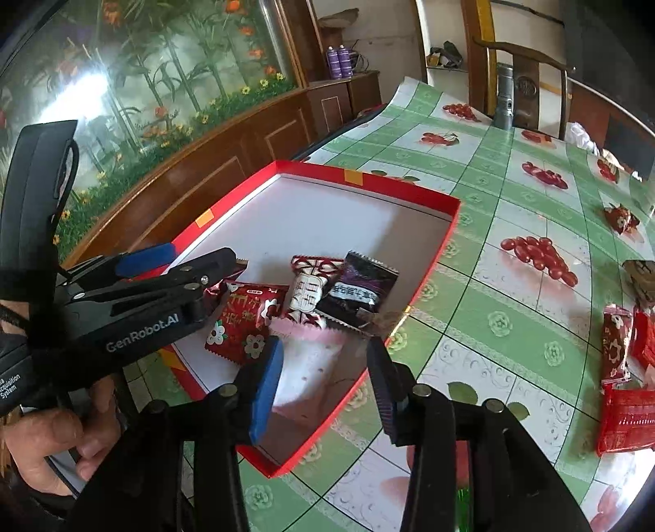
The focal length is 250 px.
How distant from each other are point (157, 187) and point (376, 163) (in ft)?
2.68

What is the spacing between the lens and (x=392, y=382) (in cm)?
7.6

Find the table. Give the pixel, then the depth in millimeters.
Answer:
(512, 295), 169 millimeters

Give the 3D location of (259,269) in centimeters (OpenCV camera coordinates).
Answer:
(-6.3, -0.7, 23.9)

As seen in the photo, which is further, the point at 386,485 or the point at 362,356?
the point at 362,356

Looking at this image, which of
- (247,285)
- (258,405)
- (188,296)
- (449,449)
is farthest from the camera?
(247,285)

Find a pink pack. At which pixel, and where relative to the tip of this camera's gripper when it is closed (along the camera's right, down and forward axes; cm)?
(311, 364), offset (-0.9, 2.1, 2.8)

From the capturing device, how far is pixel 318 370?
0.16 metres

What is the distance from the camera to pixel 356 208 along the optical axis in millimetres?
265

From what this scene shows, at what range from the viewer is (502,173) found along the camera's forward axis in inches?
10.77

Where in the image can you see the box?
(446, 229)

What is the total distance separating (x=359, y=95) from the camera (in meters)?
1.22

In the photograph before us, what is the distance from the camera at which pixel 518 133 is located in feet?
1.19

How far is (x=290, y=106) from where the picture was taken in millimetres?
1066

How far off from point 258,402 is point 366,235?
0.19 meters

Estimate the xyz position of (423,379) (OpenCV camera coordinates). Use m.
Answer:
(0.067, 0.069, 0.151)

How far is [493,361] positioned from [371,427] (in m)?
0.10

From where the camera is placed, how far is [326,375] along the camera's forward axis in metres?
0.16

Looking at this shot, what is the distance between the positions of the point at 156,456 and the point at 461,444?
0.16 m

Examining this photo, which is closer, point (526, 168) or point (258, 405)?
point (258, 405)
